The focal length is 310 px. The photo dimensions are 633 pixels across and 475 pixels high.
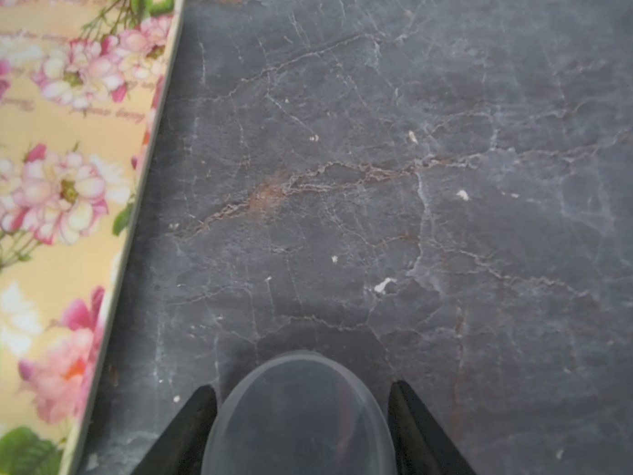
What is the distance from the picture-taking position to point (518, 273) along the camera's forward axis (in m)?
0.117

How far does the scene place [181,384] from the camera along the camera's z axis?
103mm

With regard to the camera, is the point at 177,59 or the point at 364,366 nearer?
the point at 364,366

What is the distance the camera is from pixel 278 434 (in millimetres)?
99

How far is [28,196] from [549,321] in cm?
20.0

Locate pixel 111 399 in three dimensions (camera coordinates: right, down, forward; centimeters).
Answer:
(-7.1, 5.2, 10.2)

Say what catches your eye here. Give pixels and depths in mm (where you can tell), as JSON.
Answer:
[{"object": "dark grey table", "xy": [484, 160], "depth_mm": 128}, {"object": "round clear lid", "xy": [297, 435]}]

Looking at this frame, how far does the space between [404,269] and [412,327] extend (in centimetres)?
1.9

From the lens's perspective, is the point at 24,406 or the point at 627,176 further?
the point at 627,176

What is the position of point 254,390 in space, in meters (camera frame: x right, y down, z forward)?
(-0.021, 0.048, 0.102)

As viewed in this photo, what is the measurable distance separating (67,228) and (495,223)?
6.45 inches

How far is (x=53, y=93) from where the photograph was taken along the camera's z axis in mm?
126

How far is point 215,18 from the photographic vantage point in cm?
14.3

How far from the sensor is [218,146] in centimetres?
12.7

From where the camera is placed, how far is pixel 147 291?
111 mm

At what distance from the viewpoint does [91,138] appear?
121 millimetres

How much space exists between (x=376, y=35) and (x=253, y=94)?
62 mm
